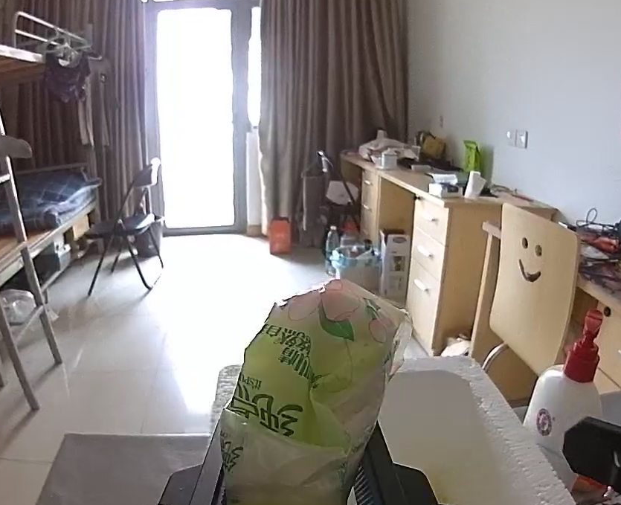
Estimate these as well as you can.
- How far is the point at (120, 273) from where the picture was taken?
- 2.88 meters.
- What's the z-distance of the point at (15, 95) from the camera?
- 2.98 meters.
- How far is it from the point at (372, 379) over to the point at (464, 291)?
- 1.82 meters.
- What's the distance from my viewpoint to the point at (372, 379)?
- 0.10 meters.
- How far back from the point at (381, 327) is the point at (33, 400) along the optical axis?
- 1.34 meters.
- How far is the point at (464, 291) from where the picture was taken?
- 1.81 meters.
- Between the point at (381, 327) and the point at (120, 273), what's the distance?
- 3.06 meters.
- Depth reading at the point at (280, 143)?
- 3.46 meters.
